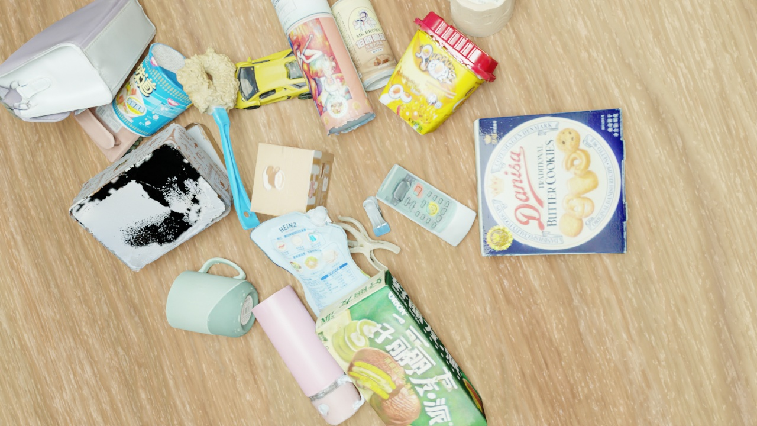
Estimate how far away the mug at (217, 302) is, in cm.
78.3
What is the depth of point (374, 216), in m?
0.75
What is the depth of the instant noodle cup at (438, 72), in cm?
69.4
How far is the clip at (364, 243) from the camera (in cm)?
75.0
